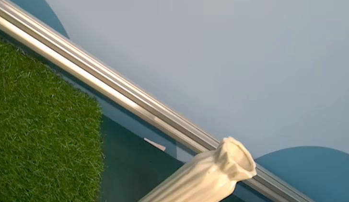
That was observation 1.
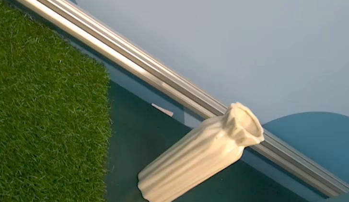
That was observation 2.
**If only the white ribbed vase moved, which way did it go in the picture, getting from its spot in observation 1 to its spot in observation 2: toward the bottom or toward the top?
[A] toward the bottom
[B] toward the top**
[B]

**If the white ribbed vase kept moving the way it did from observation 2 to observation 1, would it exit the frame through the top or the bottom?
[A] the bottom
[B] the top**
[A]

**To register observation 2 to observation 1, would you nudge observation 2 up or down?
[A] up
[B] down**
[B]

